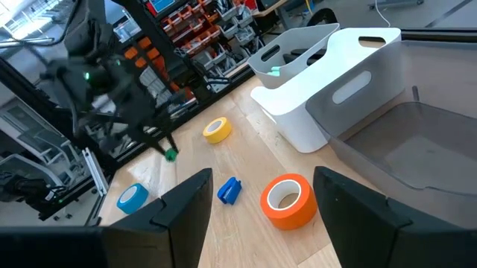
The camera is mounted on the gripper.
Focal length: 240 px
Along the gripper's pointing direction, would the orange tape at (288, 218) lie beyond a 7 centimeters advance? Answer yes or no. yes
Measure the gap from the fingertips to the yellow tape at (218, 129). around 40.5 centimeters
Work out how much the end effector should move sideways and vertically to point at the orange tape at (288, 218). right 4.2 centimeters and down 11.7 centimeters
